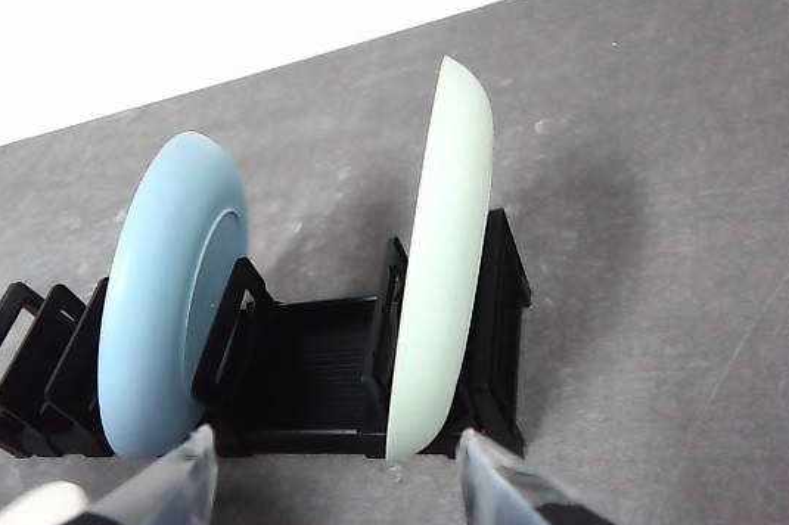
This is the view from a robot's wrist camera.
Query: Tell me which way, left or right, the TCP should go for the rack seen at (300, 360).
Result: Going by the photo, left.
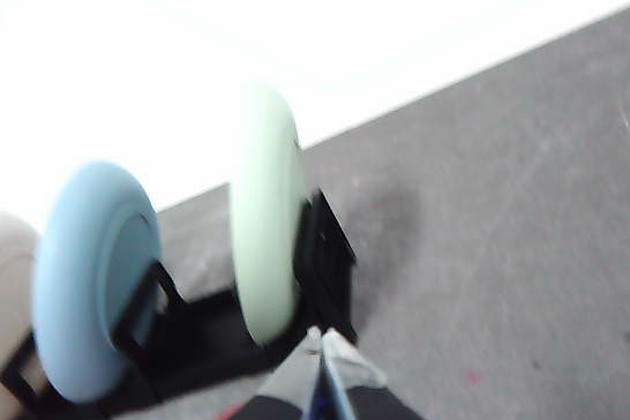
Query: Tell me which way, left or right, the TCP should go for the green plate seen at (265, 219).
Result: Going by the photo, left.
